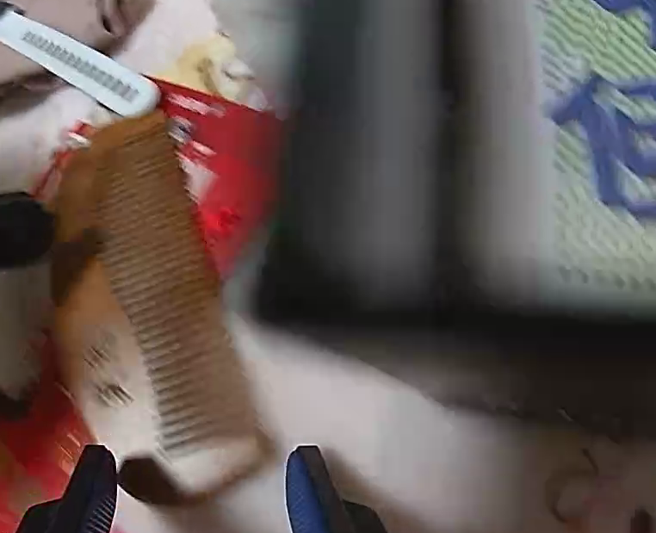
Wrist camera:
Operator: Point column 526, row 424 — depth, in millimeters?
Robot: It's roughly 111 mm from the lens.
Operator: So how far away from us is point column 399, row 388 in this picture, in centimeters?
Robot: Looks like 12.1 cm.
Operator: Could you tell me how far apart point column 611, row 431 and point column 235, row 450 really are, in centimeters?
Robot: My estimate is 9.0 cm.
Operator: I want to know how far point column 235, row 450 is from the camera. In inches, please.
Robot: I'd say 4.8 in.
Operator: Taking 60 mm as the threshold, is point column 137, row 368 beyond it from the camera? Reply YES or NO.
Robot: YES
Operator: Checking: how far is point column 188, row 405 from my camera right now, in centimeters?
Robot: I'd say 12.3 cm.
